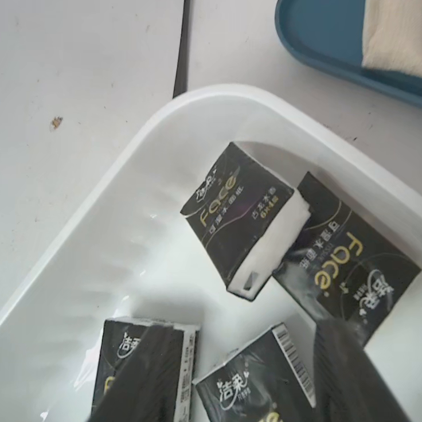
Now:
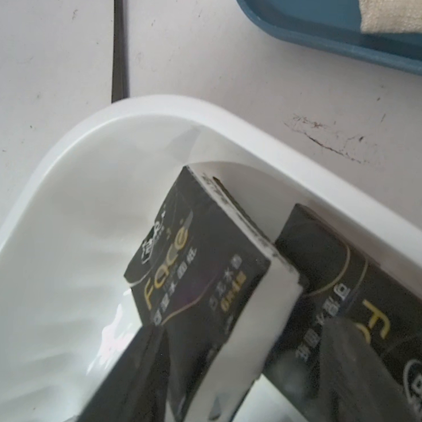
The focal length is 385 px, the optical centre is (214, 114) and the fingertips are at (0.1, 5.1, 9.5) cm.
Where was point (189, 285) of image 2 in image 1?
[237, 207]
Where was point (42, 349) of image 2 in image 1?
[115, 258]
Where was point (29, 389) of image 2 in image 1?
[100, 289]
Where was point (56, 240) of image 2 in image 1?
[144, 175]
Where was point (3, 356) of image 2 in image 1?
[95, 252]
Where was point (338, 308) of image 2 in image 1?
[330, 236]
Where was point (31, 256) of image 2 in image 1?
[129, 182]
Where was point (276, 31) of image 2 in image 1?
[303, 58]
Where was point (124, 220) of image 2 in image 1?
[182, 176]
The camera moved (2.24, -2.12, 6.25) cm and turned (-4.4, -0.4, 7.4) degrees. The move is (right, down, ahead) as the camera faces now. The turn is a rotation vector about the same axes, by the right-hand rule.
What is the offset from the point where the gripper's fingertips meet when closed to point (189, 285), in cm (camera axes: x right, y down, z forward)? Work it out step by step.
Same point in image 1: (237, 207)
Lens distortion: small
Corrected for the turn = (237, 207) rotated by (4.4, 0.4, -7.4) degrees = (249, 173)
Disparity in y = 173 - 285 = -112 px
Pixels from centre = 173 - 114 = 59 px
Depth = (focal length · move down - pixels from centre · move ahead) / disparity = (385 · (-2.12) - 59 · 6.25) / (-112) = (-816.2 - 368.75) / (-112) = -1184.95 / (-112) = 10.6 cm
Right of the camera ≈ -0.7 cm
Down from the camera ≈ 4.4 cm
Offset = (right, down, depth) - fingertips = (-0.7, 4.4, 10.6) - (0.1, 5.1, 9.5) = (-0.8, -0.7, 1.1) cm
Between the fingers? maybe
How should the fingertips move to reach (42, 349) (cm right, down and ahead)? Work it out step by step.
Same point in image 1: (115, 258)
Lens distortion: small
Corrected for the turn = (115, 258) rotated by (4.4, 0.4, -7.4) degrees = (137, 236)
Disparity in y = 236 - 349 = -113 px
Pixels from centre = 236 - 114 = 122 px
Depth = (focal length · move down - pixels from centre · move ahead) / disparity = (385 · (-2.12) - 122 · 6.25) / (-113) = (-816.2 - 762.5) / (-113) = -1578.7 / (-113) = 14.0 cm
Right of the camera ≈ -6.3 cm
Down from the camera ≈ 8.0 cm
Offset = (right, down, depth) - fingertips = (-6.3, 8.0, 14.0) - (0.1, 5.1, 9.5) = (-6.4, 2.9, 4.5) cm
Between the fingers? no
